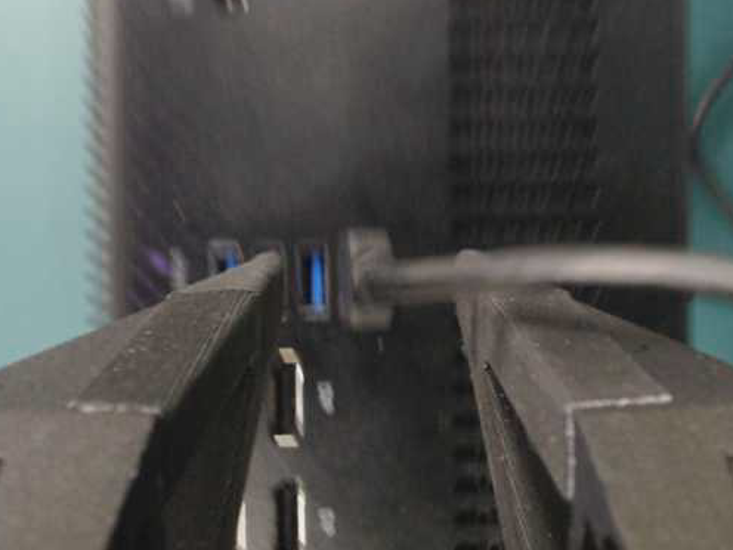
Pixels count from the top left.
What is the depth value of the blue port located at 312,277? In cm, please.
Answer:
That's 18.3 cm.
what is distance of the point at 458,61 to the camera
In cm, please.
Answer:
About 18.2 cm.
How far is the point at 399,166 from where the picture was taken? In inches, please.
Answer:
It's 7.2 in away.
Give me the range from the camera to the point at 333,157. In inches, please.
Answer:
Looks like 7.1 in.
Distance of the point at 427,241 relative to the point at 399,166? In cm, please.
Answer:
My estimate is 1.5 cm.
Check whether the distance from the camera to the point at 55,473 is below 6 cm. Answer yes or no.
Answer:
no
